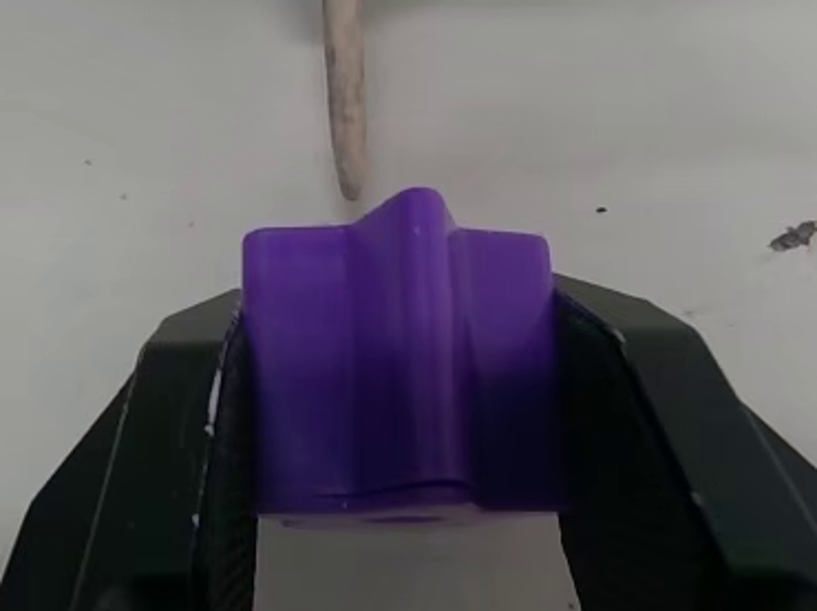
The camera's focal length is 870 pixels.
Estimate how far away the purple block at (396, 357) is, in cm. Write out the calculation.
Physical size ~ 2.9 cm
Endpoints: (255, 369), (552, 345)
Apparent size = sqrt((552 - 255)**2 + (369 - 345)**2) = 298 px
Depth = focal length * physical size / apparent size = 870 * 2.9 / 298 = 8.5 cm
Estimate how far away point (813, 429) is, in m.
0.105
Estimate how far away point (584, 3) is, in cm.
12.4
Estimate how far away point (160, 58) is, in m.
0.120
